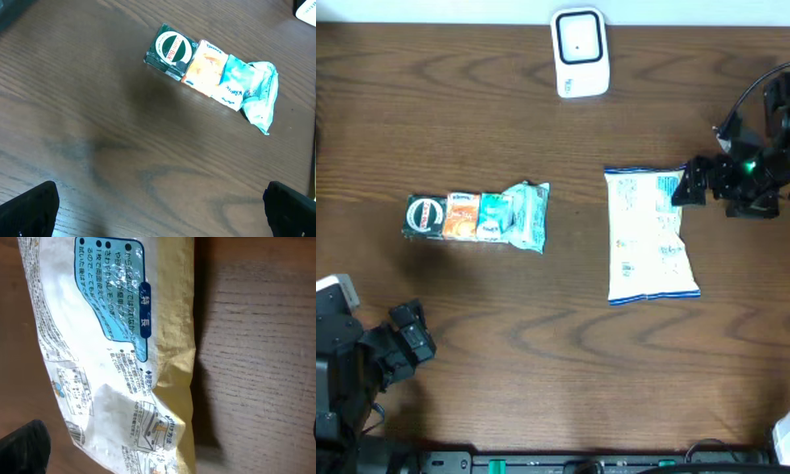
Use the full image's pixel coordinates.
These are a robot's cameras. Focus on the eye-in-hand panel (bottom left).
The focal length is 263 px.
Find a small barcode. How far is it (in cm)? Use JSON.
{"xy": [75, 431], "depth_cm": 20.7}
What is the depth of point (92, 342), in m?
0.15
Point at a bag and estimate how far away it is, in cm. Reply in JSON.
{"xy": [111, 333], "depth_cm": 13.4}
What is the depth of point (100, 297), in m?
0.12
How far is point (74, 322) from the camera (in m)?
0.14
